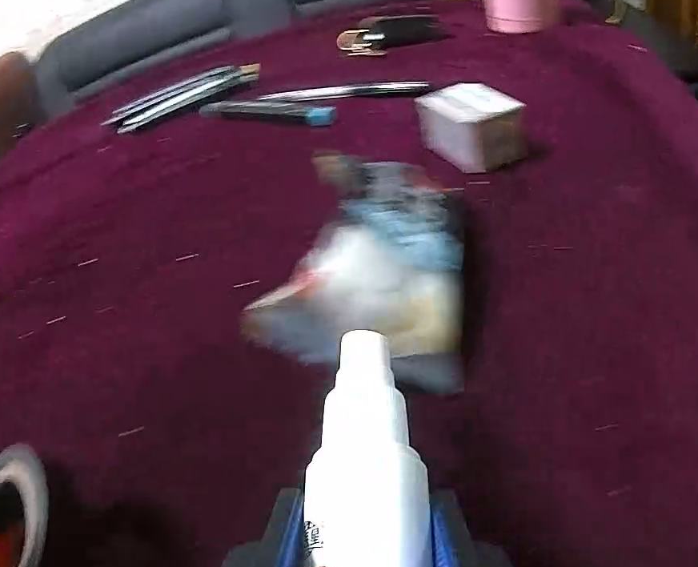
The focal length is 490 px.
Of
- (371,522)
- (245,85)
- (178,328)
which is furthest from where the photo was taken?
(245,85)

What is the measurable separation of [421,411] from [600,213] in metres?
0.139

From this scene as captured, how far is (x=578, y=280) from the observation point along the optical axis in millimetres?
198

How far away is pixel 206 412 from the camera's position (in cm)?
19.9

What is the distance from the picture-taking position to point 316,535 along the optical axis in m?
0.088

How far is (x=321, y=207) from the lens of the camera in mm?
280

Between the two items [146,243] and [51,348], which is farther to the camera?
[146,243]

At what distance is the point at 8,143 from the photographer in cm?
141.4

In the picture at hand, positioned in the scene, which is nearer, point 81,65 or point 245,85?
point 245,85

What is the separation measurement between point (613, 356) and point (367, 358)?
10.7 cm

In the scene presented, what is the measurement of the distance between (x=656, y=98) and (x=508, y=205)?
6.80 inches

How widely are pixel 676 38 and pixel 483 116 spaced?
106.9cm

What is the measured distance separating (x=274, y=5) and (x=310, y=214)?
125.5cm

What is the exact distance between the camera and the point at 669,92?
291 millimetres

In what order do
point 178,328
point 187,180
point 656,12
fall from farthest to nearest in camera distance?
1. point 656,12
2. point 187,180
3. point 178,328

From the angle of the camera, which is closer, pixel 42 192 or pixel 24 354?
pixel 24 354

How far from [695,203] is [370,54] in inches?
12.96

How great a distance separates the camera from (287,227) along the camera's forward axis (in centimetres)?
27.5

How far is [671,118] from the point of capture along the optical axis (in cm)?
26.7

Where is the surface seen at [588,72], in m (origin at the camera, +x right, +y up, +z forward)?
(0.183, 0.176, 0.334)

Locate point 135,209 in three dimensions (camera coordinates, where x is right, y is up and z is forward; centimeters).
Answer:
(-16.1, 6.2, 35.2)

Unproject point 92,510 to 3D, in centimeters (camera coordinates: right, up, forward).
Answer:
(-11.3, -9.3, 17.7)

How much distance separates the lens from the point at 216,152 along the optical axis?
37.7cm
